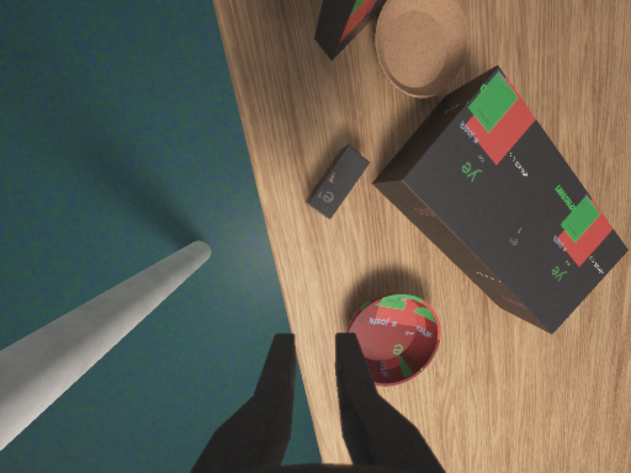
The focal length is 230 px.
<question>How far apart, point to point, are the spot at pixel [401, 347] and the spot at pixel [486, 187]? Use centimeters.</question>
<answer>15.7 cm</answer>
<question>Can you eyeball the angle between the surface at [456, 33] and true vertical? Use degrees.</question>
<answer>46 degrees</answer>
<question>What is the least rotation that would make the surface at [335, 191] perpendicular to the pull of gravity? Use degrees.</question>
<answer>0 degrees</answer>
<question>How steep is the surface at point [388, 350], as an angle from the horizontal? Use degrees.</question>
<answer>0 degrees</answer>
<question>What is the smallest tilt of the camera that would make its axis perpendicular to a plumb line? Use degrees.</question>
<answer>76 degrees</answer>
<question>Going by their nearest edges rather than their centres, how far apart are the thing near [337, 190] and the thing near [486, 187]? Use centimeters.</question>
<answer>1.7 cm</answer>
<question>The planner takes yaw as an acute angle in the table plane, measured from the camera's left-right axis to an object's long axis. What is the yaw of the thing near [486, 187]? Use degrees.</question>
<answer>40 degrees</answer>
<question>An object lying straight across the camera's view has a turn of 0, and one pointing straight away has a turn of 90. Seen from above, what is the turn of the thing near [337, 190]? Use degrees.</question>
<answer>55 degrees</answer>
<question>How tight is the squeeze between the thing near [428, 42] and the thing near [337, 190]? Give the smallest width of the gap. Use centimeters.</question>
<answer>5.6 cm</answer>
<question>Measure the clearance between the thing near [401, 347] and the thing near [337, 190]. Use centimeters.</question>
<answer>7.6 cm</answer>
